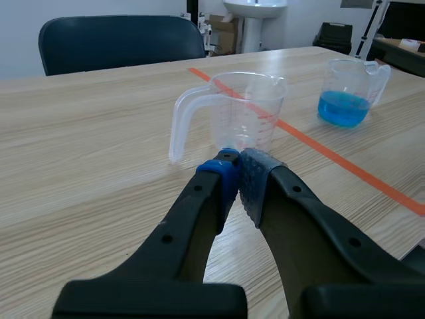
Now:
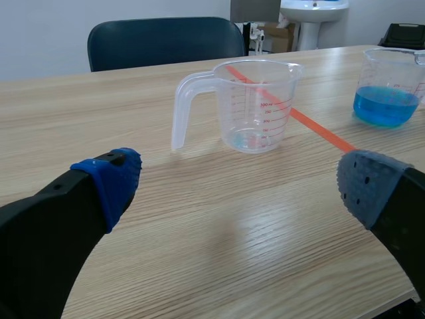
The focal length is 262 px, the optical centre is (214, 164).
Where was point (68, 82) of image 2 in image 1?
[28, 89]
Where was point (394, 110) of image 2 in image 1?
[353, 113]
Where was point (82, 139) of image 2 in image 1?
[72, 155]
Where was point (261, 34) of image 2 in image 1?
[209, 29]
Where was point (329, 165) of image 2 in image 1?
[312, 165]
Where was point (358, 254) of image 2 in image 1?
hidden
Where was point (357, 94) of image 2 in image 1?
[322, 98]
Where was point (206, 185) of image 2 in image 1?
hidden
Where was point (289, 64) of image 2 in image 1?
[273, 78]
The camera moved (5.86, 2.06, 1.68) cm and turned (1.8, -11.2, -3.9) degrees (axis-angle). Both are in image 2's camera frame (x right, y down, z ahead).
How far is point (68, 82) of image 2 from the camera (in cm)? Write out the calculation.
Same point in image 1: (28, 89)
Lens distortion: small
Without the rotation = (28, 89) rotated by (-1.8, 11.2, 3.9) degrees = (102, 96)
Shift in x = 102 − 68 = 34 px
Pixels from centre = 102 − 214 = -112 px
Depth = (focal length × move right − pixels from centre × move ahead) / shift = (262 × 5.86 − (-112) × 1.68) / 34 = (1535.32 − (-188.16)) / 34 = 1723.48 / 34 = 50.7 cm
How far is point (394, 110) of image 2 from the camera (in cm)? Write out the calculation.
Same point in image 1: (353, 113)
Lens distortion: small
Without the rotation = (353, 113) rotated by (-1.8, 11.2, 3.9) degrees = (430, 128)
Shift in x = 430 − 394 = 36 px
Pixels from centre = 430 − 214 = 216 px
Depth = (focal length × move right − pixels from centre × move ahead) / shift = (262 × 5.86 − 216 × 1.68) / 36 = (1535.32 − 362.88) / 36 = 1172.44 / 36 = 32.6 cm
